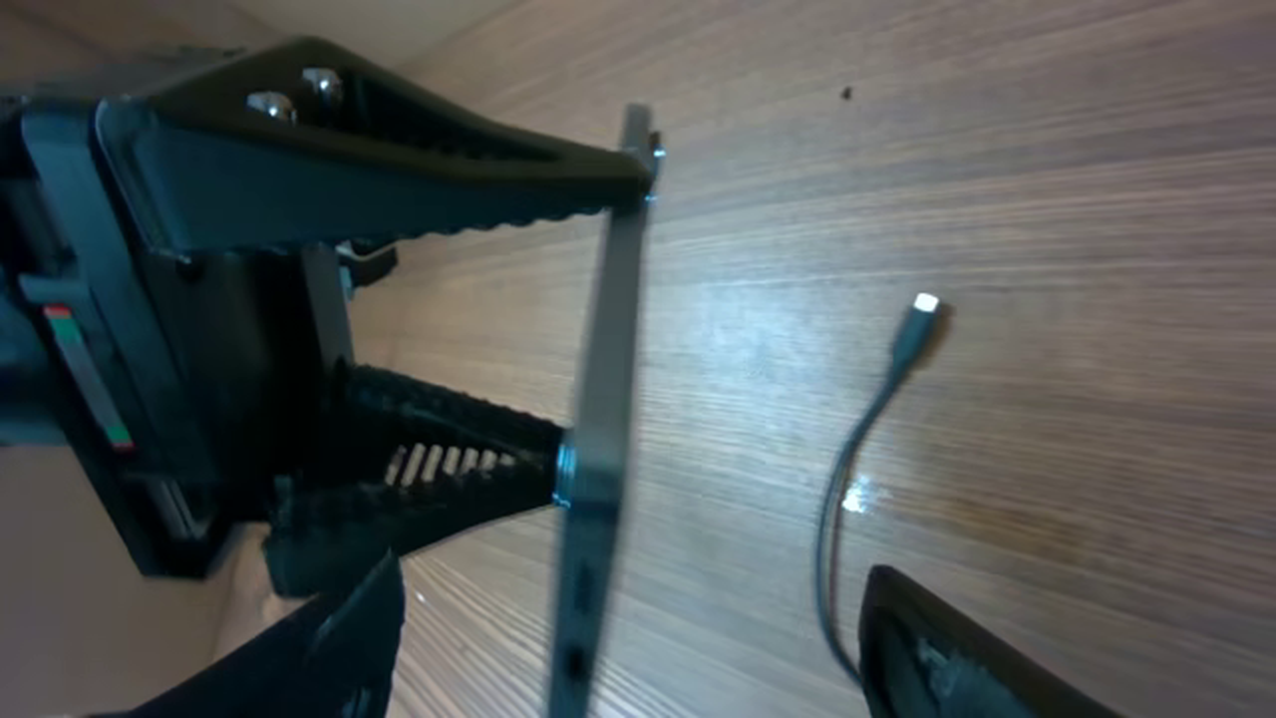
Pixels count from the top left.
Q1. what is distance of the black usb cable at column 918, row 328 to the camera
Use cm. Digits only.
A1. 28.4

